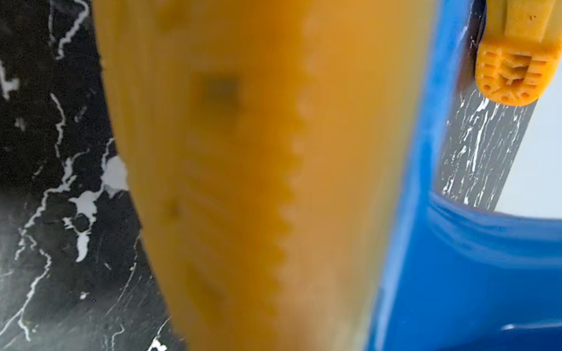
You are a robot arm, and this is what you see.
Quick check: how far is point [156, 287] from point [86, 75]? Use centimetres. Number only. 9.2
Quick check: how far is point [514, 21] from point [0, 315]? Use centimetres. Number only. 38.2
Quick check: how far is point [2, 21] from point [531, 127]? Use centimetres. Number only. 74.4
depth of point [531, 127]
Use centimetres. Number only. 64.7
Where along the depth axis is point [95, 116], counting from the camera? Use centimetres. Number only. 12.5
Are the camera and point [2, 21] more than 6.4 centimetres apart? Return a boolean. True
